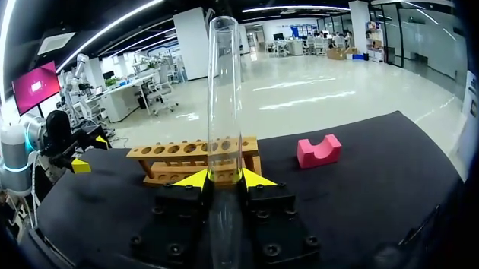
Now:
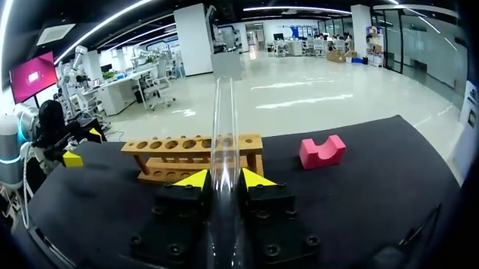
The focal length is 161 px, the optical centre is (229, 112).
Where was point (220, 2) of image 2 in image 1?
[219, 5]
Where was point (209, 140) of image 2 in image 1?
[207, 144]
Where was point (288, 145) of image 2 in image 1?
[287, 146]
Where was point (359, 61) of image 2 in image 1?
[360, 58]
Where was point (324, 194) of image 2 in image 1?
[321, 192]
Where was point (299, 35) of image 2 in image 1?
[299, 34]
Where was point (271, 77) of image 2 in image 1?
[272, 78]
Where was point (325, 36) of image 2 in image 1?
[325, 34]
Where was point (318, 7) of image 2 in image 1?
[317, 5]
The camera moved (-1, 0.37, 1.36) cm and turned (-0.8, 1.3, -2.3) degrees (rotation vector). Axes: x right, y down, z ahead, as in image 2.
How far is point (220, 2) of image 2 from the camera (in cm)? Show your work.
In image 1: (219, 5)
Lens distortion: too large to triangulate
Depth ≈ 417.8 cm
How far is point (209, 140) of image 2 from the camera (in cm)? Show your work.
In image 1: (207, 144)
Lens distortion: small
With the camera's turn undone = (207, 144) rotated by (0.8, -1.3, 2.3) degrees = (202, 141)
Disparity in x = 202 - 209 = -7 px, too small to triangulate
Depth ≈ 23.2 cm
